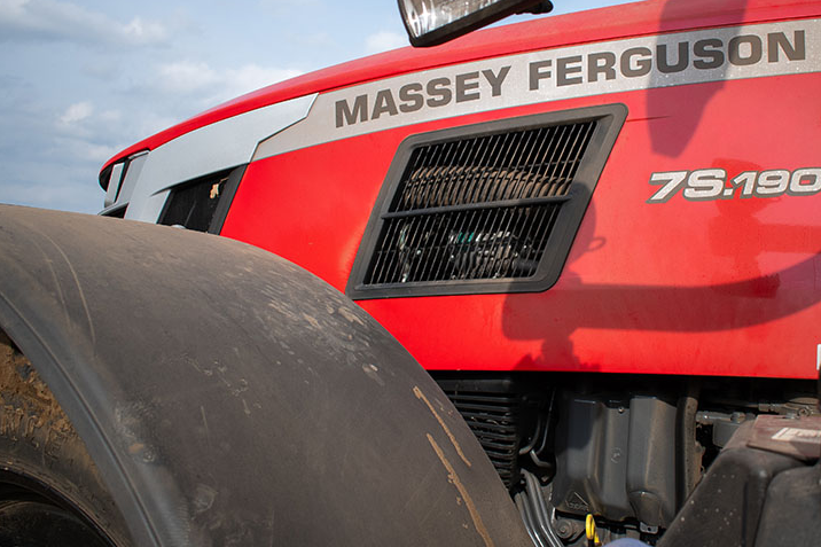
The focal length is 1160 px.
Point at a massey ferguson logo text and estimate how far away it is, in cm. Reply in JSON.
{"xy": [571, 73], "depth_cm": 193.9}
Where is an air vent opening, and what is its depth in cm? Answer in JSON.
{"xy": [484, 206], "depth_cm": 196.4}
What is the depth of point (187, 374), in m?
1.322
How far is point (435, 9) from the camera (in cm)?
131.4
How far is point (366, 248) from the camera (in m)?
2.081
